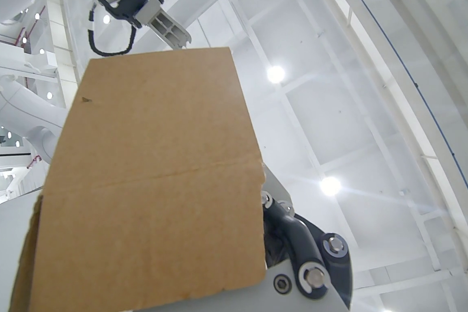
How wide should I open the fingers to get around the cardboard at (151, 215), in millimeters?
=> 71
